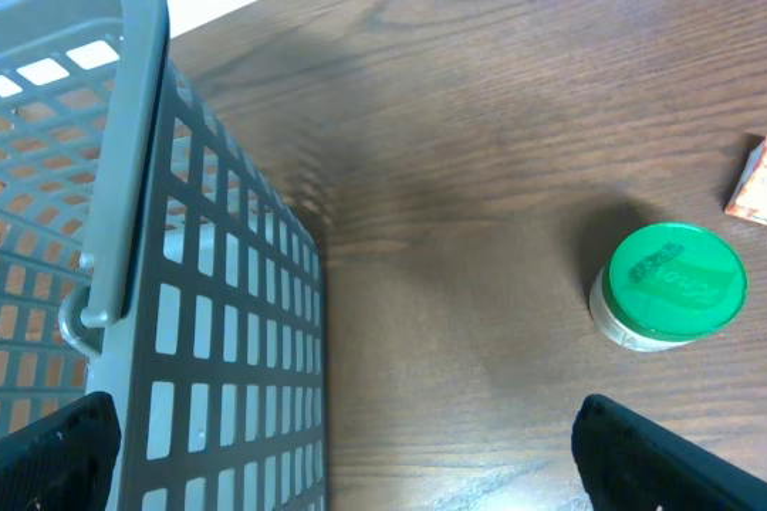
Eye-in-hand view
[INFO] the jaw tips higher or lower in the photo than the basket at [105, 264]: lower
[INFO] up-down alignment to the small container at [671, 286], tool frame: 5.2 centimetres down
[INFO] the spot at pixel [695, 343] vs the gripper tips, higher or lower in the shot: higher
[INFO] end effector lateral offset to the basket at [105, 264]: 6.7 centimetres left
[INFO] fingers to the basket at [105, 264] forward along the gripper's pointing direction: 4.3 centimetres
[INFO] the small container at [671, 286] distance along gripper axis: 14.6 centimetres
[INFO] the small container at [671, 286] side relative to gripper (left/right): right
